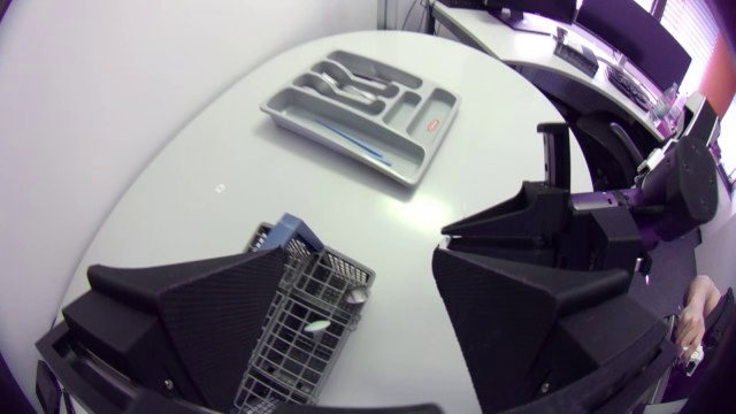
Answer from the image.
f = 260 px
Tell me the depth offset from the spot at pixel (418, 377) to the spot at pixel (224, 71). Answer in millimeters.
328
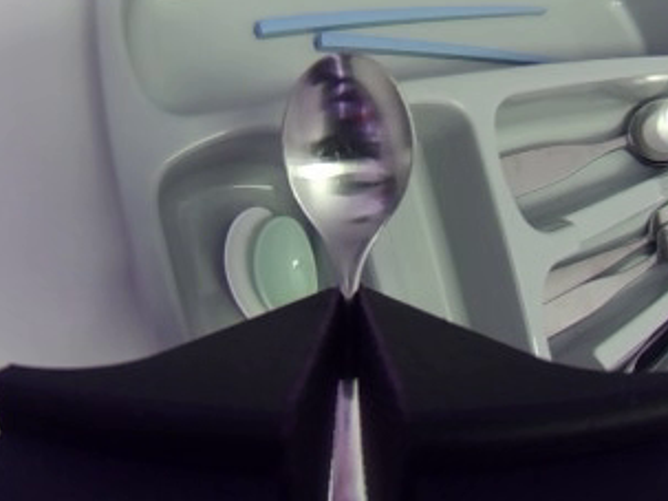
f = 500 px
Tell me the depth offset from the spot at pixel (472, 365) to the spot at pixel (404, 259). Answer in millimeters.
125
